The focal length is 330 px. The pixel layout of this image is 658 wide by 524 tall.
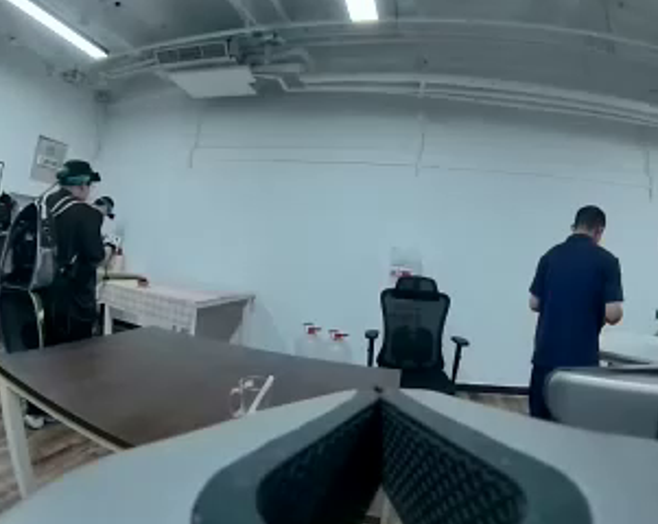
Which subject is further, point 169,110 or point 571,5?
point 169,110

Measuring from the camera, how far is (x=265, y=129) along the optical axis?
3.755 meters

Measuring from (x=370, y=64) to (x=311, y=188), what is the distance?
150.0 cm

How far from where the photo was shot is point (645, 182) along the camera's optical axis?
2.573m

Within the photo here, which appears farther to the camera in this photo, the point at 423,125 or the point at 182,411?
the point at 423,125

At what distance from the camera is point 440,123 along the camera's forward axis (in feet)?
10.347

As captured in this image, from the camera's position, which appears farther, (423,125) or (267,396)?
(423,125)

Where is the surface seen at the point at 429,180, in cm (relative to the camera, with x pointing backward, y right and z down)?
(-319.8, 102.4, -83.8)

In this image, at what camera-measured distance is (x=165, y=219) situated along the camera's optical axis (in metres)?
4.182

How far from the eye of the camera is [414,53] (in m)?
2.974

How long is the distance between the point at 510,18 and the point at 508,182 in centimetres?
181.6

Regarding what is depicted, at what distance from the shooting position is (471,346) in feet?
10.223

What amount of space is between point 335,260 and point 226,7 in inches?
118.04

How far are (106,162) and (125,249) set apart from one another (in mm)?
1445

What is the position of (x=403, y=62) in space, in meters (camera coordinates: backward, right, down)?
(-3.005, 0.736, -2.092)

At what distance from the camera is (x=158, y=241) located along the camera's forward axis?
421.1 cm

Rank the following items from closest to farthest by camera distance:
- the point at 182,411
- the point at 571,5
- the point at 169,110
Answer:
the point at 182,411 < the point at 571,5 < the point at 169,110

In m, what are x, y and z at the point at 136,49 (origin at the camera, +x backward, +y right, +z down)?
(-2.930, -2.146, -2.202)

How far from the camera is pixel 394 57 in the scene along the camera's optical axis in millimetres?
3026

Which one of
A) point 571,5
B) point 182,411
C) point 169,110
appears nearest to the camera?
point 182,411

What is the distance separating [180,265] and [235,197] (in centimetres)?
113.7

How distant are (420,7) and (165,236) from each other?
4.102 m

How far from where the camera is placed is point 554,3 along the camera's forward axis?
2187 mm
